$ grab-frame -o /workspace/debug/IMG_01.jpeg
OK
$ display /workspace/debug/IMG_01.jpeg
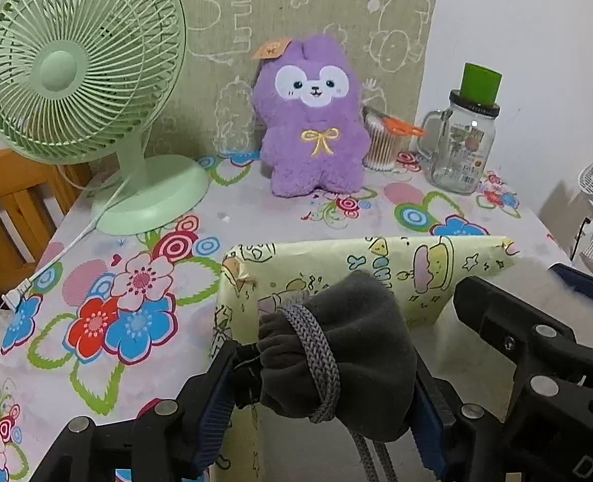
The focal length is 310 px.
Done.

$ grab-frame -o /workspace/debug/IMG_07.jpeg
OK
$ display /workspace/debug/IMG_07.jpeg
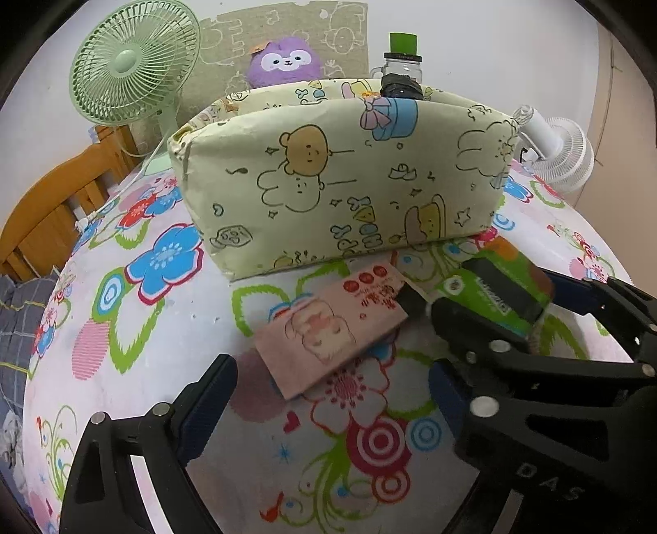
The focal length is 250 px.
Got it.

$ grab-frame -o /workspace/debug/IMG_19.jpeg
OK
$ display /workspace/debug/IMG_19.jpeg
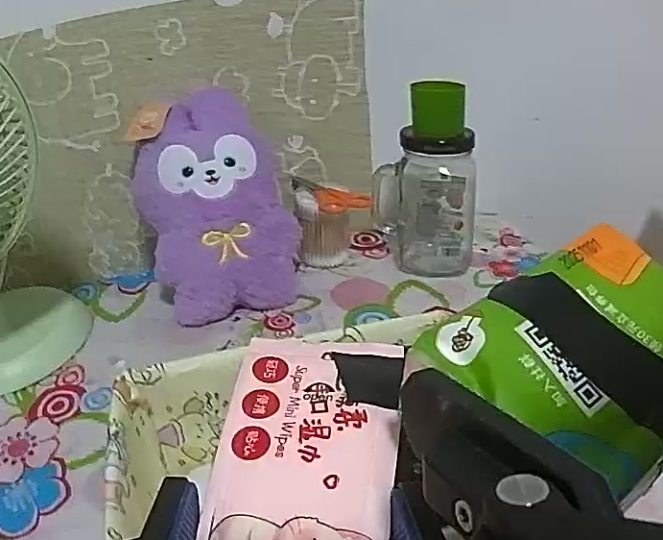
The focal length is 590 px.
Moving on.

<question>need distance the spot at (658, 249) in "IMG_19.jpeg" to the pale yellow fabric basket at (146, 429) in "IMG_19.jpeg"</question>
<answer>About 85.9 cm, straight-line.</answer>
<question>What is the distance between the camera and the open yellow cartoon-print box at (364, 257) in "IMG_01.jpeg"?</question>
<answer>18.3 cm, roughly.</answer>
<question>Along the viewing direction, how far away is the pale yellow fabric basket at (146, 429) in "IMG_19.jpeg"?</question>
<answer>That's 31.0 cm.</answer>
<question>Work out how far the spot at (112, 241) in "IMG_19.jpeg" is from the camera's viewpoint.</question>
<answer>The spot at (112, 241) in "IMG_19.jpeg" sits about 62.0 cm away.</answer>
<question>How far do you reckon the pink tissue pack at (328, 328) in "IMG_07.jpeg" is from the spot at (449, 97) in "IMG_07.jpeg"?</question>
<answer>About 20.3 cm, straight-line.</answer>
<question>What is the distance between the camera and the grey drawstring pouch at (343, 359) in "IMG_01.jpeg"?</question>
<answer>I'd estimate 8.6 cm.</answer>
